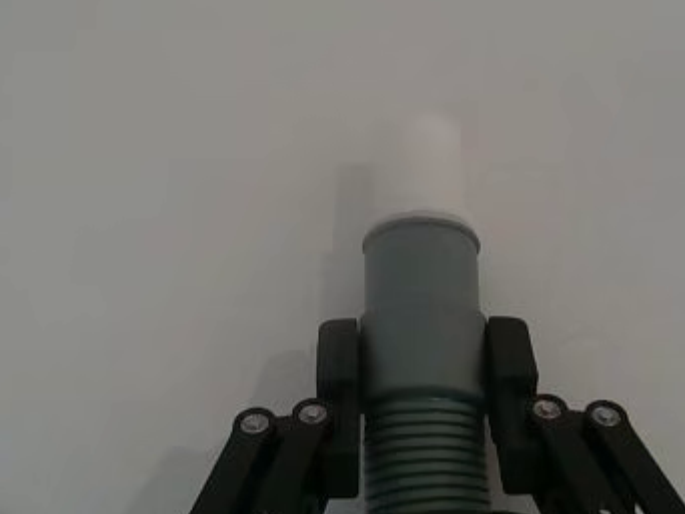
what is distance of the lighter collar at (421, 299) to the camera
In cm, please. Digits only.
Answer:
15.2
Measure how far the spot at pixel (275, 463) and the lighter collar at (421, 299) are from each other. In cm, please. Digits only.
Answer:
4.3
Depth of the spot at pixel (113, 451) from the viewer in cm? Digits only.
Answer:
15.7
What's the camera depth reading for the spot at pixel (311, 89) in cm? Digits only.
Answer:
19.4
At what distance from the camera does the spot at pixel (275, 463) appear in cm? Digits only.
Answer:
13.0
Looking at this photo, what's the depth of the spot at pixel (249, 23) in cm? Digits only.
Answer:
20.3
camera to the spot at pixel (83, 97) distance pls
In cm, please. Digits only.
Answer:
19.4
